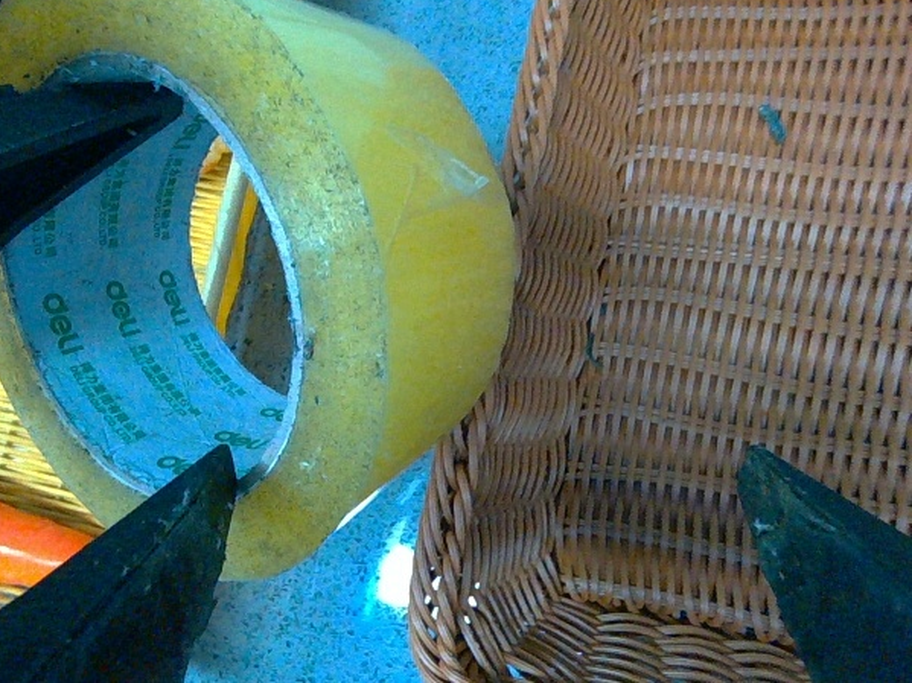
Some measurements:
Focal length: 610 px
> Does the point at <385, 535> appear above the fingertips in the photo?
No.
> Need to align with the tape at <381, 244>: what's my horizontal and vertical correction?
Left: 1.4 centimetres and up: 3.7 centimetres.
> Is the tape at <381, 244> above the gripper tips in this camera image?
Yes.
